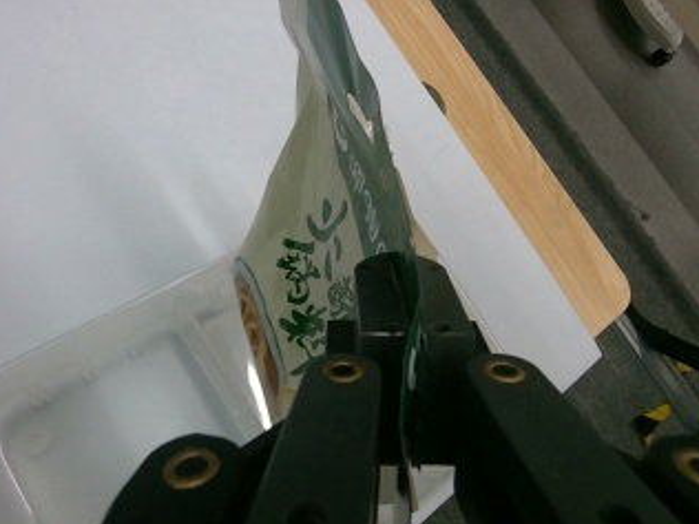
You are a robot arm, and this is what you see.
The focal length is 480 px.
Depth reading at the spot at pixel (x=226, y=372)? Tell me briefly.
280 mm, roughly.
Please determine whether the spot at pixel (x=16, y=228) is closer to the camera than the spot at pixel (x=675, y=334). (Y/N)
Y
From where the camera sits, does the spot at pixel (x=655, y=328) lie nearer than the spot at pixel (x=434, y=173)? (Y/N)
N
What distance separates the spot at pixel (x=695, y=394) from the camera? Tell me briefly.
Around 1188 mm.
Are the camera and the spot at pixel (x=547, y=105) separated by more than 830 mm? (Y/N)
Y
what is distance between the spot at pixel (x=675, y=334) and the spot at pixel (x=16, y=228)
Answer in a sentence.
The distance is about 1426 mm.
